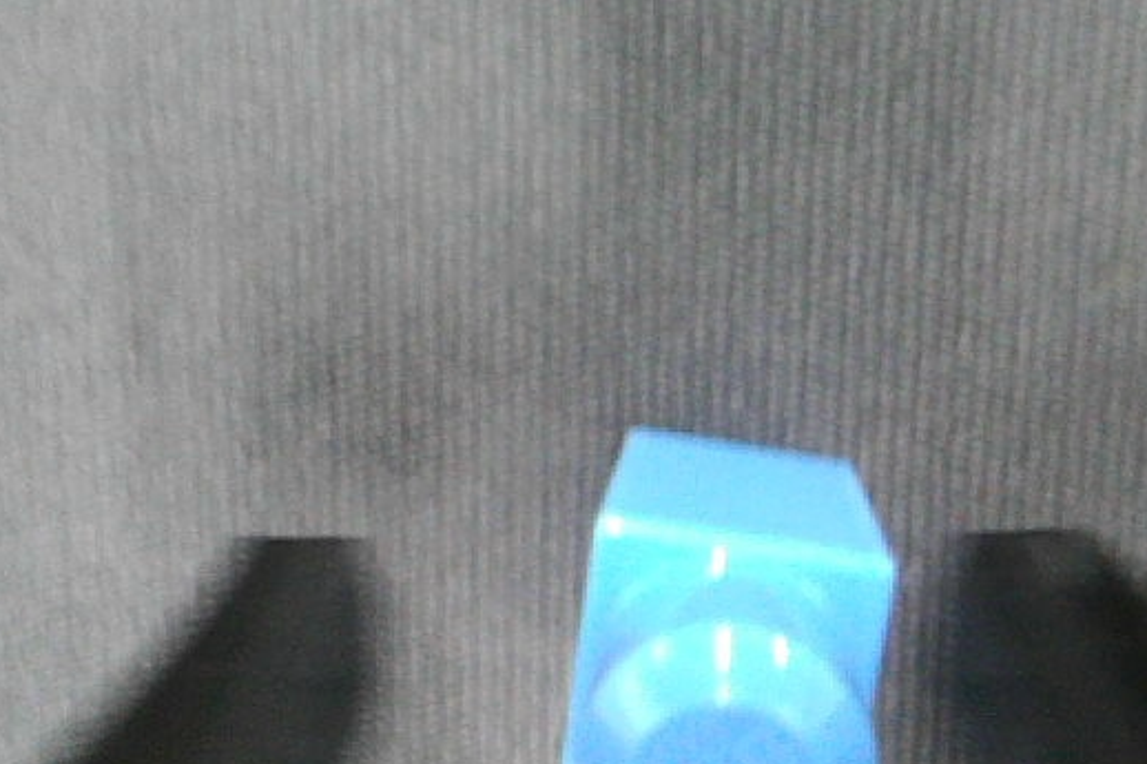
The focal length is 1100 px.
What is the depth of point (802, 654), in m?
0.096
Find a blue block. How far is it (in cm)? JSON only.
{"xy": [720, 756], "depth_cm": 9.2}
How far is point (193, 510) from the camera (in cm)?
14.9
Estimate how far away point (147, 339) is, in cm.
14.7
